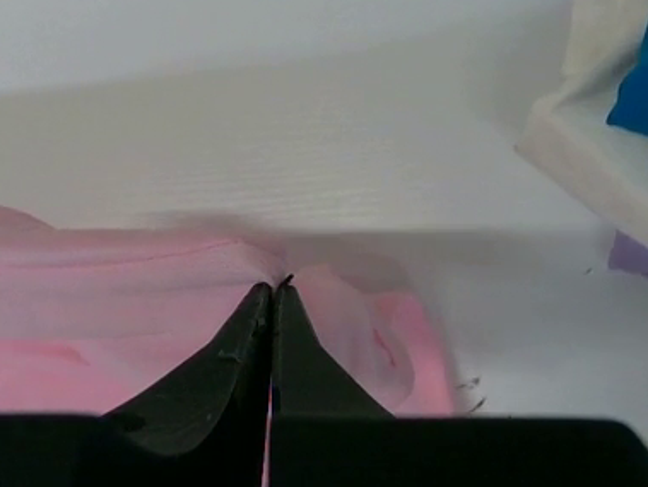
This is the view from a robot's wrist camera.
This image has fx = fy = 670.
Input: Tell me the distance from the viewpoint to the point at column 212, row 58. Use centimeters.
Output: 37.0 centimeters
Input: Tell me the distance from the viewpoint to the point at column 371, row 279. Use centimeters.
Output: 33.2 centimeters
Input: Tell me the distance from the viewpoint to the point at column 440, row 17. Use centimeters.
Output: 33.3 centimeters
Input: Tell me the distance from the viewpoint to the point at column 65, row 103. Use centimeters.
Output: 39.8 centimeters
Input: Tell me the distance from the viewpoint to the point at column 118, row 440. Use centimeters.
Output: 4.0 centimeters
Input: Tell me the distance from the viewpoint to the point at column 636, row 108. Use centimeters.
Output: 21.3 centimeters
